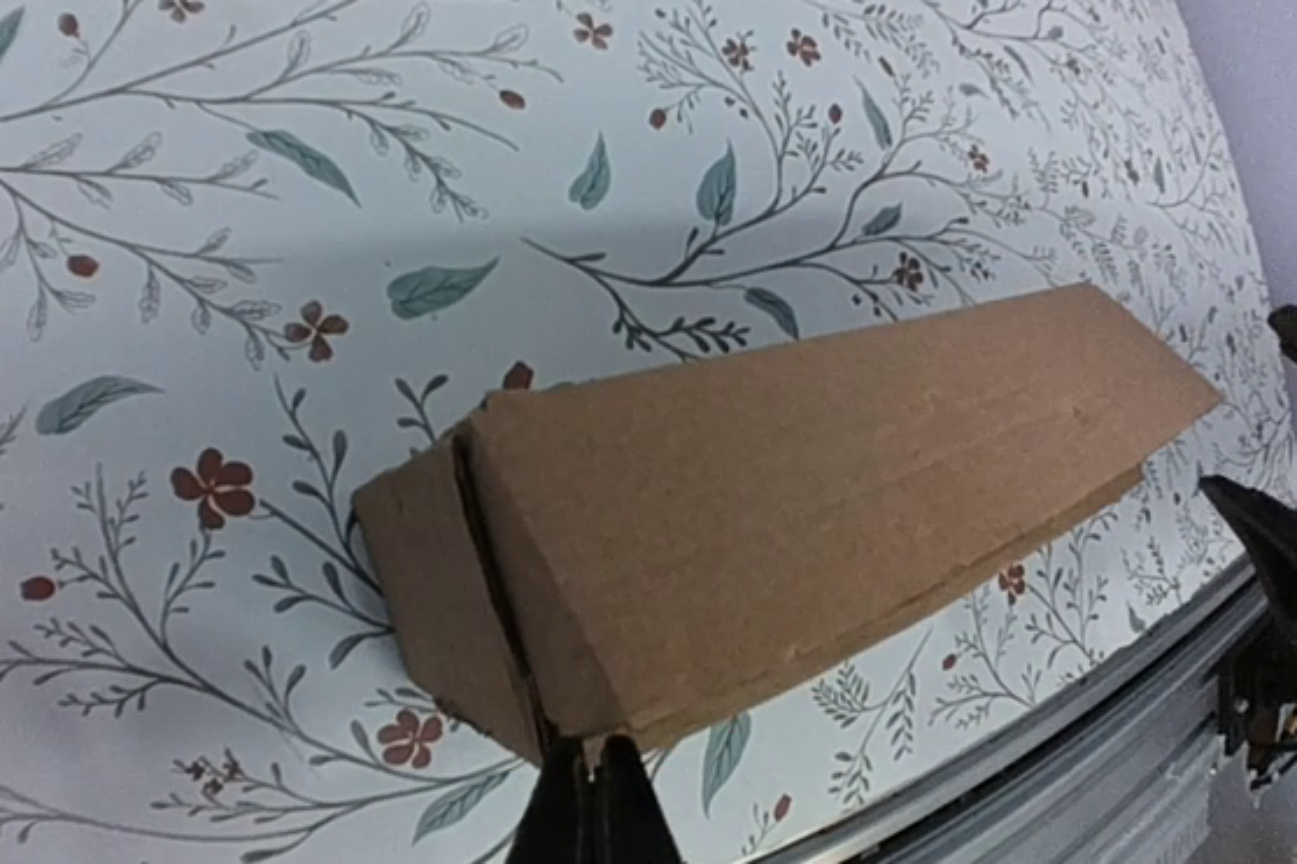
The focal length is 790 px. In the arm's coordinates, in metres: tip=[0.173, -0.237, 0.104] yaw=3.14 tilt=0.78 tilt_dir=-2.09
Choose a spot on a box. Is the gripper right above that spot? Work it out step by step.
Box: at (785, 492)
Going straight down, the gripper lands at: (495, 714)
Error right in the image ≈ 0.026 m
Error up in the image ≈ 0.037 m
Image right, in the arm's axes = (cos(yaw), sin(yaw)) = (cos(3.14), sin(3.14)) = (-1.000, 0.002)
Image up, in the arm's axes = (-sin(yaw), cos(yaw)) = (-0.002, -1.000)
Move = error right × image right + error up × image up = 0.026 × (-1.000, 0.002) + 0.037 × (-0.002, -1.000) = (-0.026, -0.037) m
New position = tip + move = (0.173, -0.237) + (-0.026, -0.037) = (0.147, -0.274) m
Distance to move = √((-0.026)² + (-0.037)²) = 0.045 m
Lined up (within 0.02 m)? 0.045 ≥ 0.02, so no
